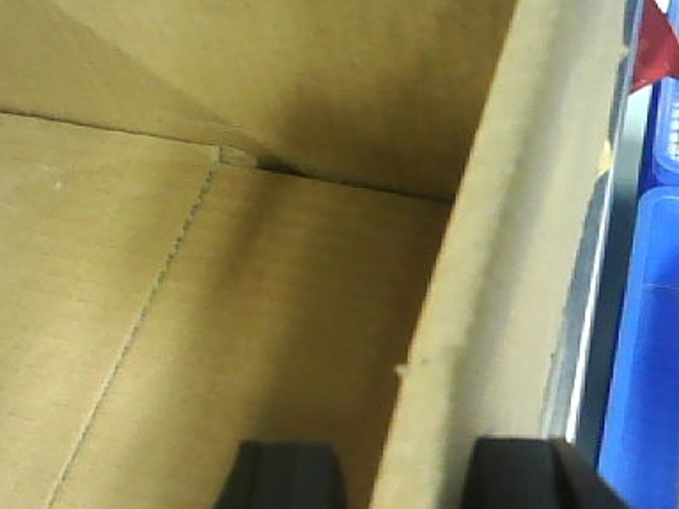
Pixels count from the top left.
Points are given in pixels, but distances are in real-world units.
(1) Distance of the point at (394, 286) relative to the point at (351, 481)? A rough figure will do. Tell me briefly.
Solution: ~7cm
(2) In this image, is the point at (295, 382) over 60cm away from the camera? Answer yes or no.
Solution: No.
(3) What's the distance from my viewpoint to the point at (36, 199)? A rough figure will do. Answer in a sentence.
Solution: It's roughly 37cm from the lens.
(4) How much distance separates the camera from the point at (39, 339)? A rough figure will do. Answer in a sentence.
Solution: It's about 34cm away.
